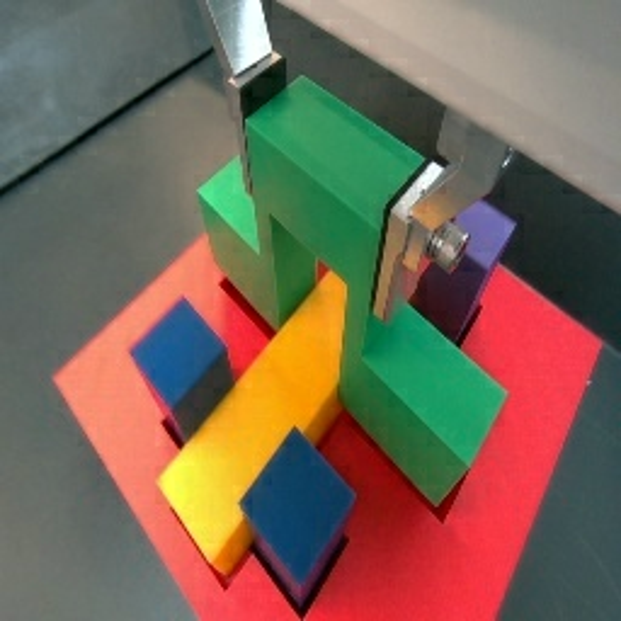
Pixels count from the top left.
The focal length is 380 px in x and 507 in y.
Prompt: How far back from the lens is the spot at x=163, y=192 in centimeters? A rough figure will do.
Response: 36 cm

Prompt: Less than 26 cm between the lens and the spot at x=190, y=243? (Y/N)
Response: N

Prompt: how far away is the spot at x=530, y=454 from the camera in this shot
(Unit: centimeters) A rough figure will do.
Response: 19 cm

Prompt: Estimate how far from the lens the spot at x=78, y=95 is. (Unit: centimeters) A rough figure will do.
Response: 38 cm

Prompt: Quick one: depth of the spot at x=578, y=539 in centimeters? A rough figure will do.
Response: 23 cm

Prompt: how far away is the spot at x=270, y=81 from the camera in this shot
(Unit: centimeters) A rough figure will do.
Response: 14 cm

